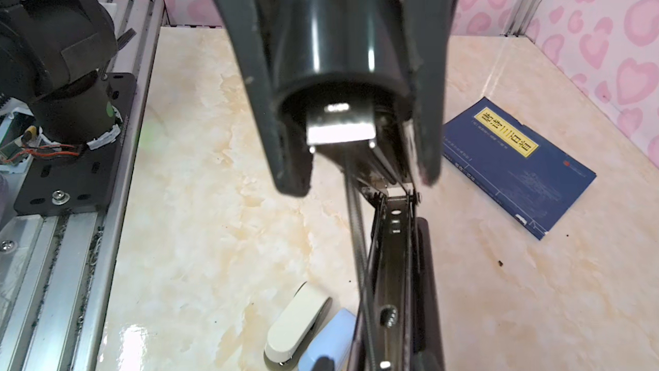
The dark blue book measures 182 mm across.
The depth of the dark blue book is 448 mm.
